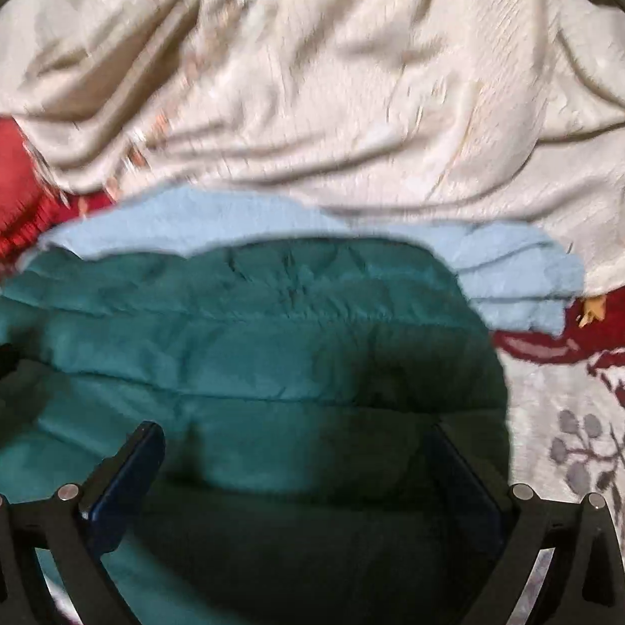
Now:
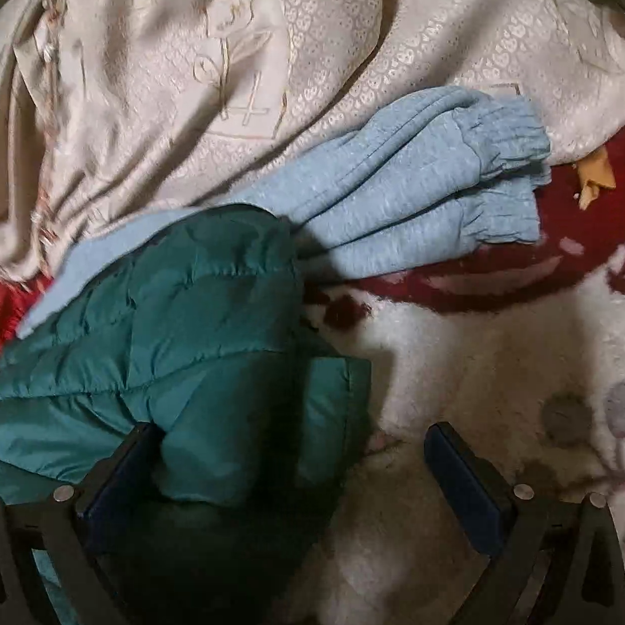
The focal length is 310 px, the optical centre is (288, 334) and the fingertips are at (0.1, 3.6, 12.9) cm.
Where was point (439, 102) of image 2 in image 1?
[537, 239]
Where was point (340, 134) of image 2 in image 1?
[464, 223]
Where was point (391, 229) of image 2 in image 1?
[496, 303]
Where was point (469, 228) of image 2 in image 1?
[531, 318]
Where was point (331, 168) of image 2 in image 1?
[466, 247]
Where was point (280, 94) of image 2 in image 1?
[439, 172]
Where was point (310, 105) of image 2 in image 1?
[457, 193]
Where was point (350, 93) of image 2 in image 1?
[483, 200]
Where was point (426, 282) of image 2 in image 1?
[506, 340]
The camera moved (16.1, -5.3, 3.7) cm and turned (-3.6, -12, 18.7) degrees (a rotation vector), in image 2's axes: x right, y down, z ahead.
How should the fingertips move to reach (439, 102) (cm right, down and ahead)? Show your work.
Match in image 1: (537, 239)
Lens distortion: too large to triangulate
Estimated depth ≈ 13.9 cm
Right of the camera ≈ 9.6 cm
Down from the camera ≈ -14.8 cm
Offset = (right, down, depth) - fingertips = (9.6, -14.8, 13.9) - (0.1, 3.6, 12.9) = (9.5, -18.4, 1.0) cm
Between the fingers? no
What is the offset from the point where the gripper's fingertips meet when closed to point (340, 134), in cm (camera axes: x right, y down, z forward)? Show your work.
Match in image 1: (464, 223)
Lens distortion: too large to triangulate
Estimated depth ≈ 20.4 cm
Right of the camera ≈ 4.0 cm
Down from the camera ≈ -15.7 cm
Offset = (right, down, depth) - fingertips = (4.0, -15.7, 20.4) - (0.1, 3.6, 12.9) = (3.9, -19.3, 7.5) cm
Between the fingers? no
